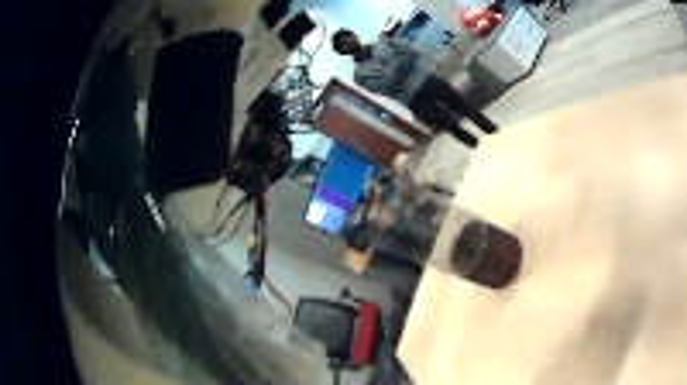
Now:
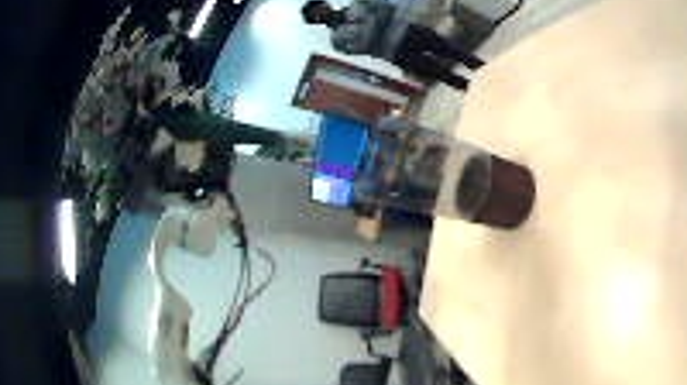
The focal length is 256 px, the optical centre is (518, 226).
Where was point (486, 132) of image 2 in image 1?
[485, 200]
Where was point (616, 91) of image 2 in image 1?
[607, 180]
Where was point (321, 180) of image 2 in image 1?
[318, 204]
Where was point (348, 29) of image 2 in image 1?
[373, 67]
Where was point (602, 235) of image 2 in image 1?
[581, 306]
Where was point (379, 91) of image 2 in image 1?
[388, 128]
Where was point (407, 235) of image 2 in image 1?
[391, 274]
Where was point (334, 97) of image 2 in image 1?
[346, 126]
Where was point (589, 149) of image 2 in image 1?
[577, 228]
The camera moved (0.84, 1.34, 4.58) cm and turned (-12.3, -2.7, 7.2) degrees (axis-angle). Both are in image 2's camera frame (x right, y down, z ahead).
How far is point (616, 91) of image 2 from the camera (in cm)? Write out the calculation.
Same point in image 1: (607, 180)
Lens distortion: too large to triangulate
Estimated depth ≈ 32.1 cm
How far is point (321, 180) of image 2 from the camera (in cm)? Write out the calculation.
Same point in image 1: (318, 204)
Lens distortion: too large to triangulate
Estimated depth ≈ 168.3 cm
